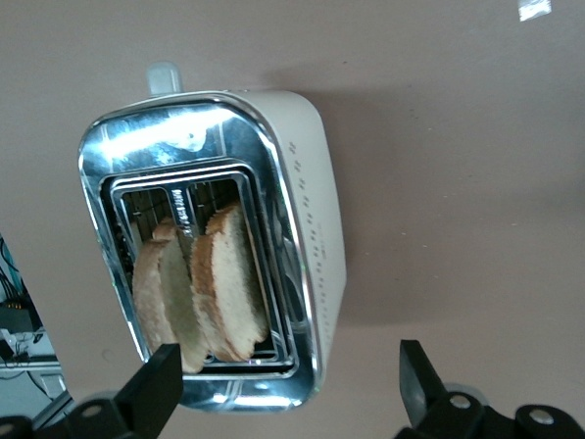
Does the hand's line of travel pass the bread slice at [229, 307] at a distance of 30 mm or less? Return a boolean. false
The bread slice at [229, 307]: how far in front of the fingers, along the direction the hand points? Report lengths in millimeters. 76 mm from the fingertips.
